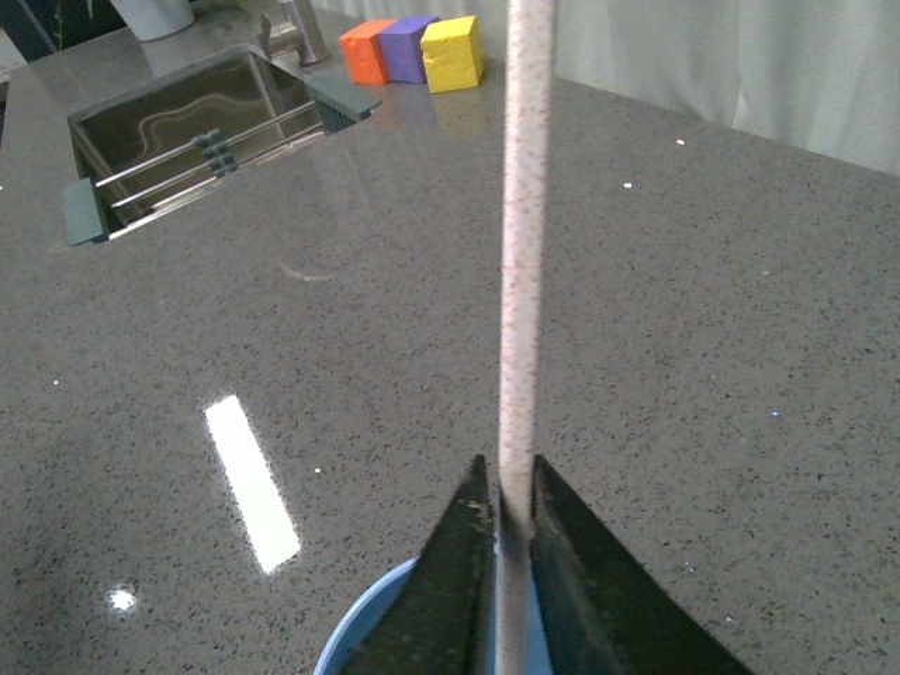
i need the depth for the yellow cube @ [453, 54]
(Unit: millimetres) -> 645
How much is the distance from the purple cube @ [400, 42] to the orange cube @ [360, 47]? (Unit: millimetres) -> 63
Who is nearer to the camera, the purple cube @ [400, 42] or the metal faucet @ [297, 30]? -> purple cube
